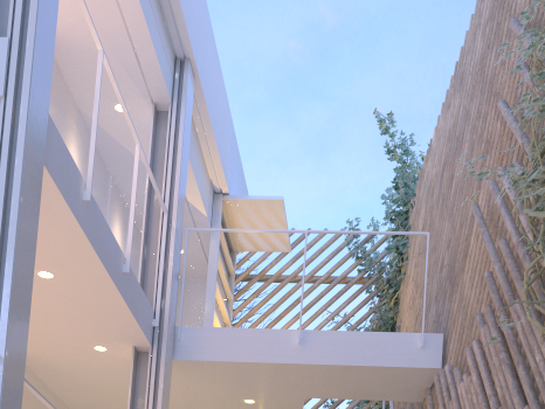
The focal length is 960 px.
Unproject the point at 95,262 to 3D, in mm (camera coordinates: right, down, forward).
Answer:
(-652, 201, 3747)

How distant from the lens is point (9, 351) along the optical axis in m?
2.58

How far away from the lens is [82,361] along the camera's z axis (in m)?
4.76

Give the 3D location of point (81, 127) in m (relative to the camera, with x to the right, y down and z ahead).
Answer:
(-0.93, -0.34, 5.17)

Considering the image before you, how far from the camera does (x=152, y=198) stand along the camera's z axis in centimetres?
492

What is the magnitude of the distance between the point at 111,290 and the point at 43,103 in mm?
1135

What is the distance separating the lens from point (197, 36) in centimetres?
521

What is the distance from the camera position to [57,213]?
11.3ft

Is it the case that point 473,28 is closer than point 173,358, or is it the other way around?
point 173,358

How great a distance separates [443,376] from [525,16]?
5.13 ft

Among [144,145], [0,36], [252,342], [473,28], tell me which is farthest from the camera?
[144,145]

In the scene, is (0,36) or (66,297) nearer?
(0,36)

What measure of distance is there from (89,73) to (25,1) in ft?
6.19

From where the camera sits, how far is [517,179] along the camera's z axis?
298 cm

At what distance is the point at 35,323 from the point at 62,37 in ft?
3.92

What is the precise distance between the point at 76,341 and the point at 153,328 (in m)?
0.36

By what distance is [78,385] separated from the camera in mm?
5096

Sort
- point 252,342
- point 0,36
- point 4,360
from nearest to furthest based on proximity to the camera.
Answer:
point 4,360, point 0,36, point 252,342

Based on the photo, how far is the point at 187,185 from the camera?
5704mm

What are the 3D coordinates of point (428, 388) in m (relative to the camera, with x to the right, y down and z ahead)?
(0.75, 0.82, 4.65)

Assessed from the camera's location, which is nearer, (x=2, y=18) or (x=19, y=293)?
(x=19, y=293)

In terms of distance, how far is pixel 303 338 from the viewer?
4.64 meters

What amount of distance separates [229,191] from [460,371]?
2602 millimetres
